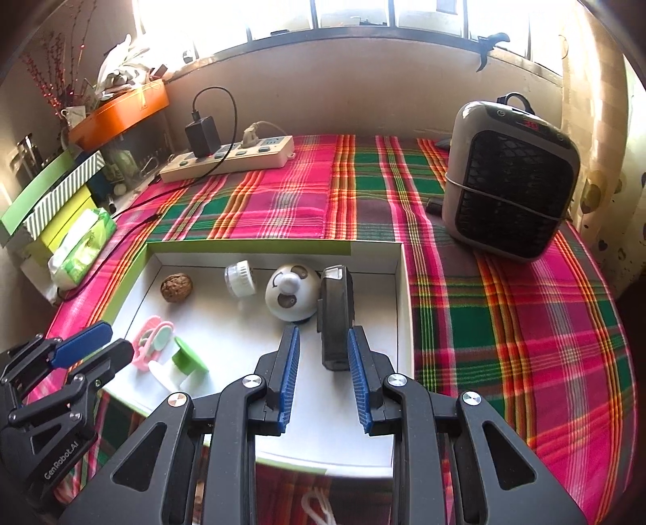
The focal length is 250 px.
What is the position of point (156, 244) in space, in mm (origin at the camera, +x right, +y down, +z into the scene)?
(-163, -26, 206)

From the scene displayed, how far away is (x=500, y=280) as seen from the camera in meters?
0.18

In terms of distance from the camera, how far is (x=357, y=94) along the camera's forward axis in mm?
373

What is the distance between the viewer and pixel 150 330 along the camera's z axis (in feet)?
0.54

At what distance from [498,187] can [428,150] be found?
0.817 feet

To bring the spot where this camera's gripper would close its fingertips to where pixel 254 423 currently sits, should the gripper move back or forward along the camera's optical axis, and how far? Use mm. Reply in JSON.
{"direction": "back", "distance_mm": 65}

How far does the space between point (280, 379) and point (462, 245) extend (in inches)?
8.08

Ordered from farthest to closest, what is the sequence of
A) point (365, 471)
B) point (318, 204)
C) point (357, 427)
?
point (318, 204) → point (357, 427) → point (365, 471)

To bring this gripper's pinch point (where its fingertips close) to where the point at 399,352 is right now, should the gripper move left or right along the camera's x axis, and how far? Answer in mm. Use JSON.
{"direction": "right", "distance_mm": 50}

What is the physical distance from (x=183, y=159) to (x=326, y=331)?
43.5 cm

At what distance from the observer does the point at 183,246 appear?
20.3cm

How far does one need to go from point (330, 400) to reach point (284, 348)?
6.6 centimetres

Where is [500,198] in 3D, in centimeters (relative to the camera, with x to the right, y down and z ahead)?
(13.9, -5.6, 15.0)

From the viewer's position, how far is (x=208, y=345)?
16.9 cm

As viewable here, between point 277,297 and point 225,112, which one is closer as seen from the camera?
point 277,297

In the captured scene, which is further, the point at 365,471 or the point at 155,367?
the point at 155,367

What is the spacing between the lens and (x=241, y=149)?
357mm

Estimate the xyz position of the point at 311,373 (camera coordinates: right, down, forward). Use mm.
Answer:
(-6, 66, 151)

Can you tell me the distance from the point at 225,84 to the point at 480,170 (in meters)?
0.51

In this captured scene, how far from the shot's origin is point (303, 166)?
33.7cm

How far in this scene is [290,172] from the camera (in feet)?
1.08

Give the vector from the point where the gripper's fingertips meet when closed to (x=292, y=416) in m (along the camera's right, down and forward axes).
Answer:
(-0.019, 0.053, 0.004)

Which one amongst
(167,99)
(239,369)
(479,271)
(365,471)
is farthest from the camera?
(167,99)

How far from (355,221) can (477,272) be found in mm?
127

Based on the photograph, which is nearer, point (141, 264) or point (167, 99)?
point (141, 264)

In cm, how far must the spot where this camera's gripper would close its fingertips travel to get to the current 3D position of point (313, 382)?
3.9

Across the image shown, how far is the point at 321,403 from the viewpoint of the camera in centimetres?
13.7
